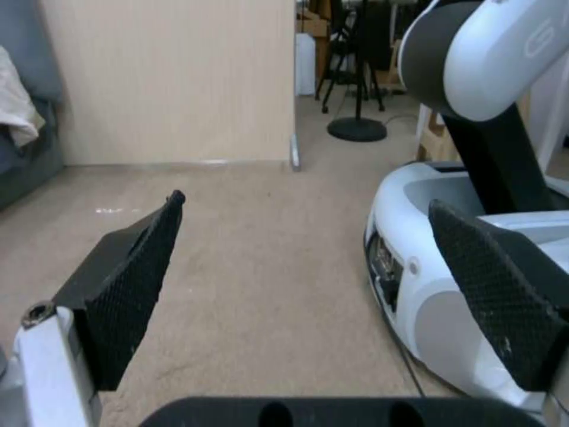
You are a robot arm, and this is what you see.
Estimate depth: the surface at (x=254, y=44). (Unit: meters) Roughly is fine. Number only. 1.31
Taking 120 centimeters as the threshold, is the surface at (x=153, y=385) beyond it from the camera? No
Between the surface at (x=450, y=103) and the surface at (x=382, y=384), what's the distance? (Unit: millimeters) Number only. 413
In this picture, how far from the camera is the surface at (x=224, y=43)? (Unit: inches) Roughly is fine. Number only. 51
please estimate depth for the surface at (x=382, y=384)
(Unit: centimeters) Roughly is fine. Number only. 58
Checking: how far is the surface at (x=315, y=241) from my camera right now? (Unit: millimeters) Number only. 963
